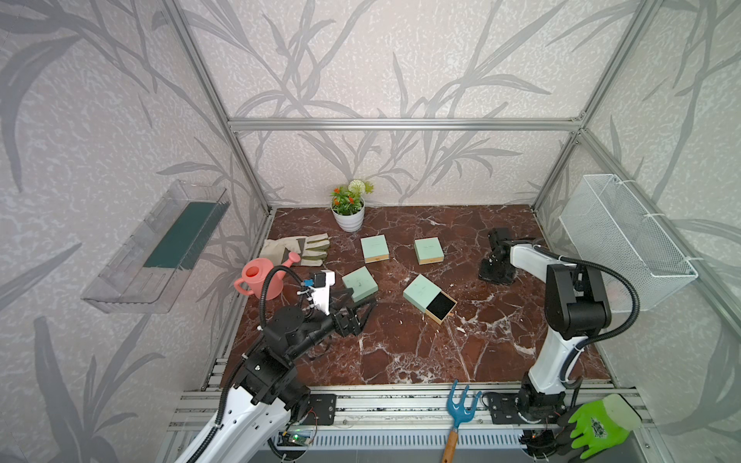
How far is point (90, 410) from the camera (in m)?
0.543
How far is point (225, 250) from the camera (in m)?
0.988
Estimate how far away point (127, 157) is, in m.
0.620
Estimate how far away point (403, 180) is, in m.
1.174
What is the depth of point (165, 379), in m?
0.726
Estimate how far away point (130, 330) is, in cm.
63.2
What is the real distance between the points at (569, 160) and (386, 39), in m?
0.775
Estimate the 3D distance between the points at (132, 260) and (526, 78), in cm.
115.5
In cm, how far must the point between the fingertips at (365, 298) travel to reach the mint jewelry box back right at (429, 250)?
43.4
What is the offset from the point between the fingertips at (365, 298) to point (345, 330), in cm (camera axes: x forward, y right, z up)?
-8.2, -3.5, -4.9
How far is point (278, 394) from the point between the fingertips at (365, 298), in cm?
25.9
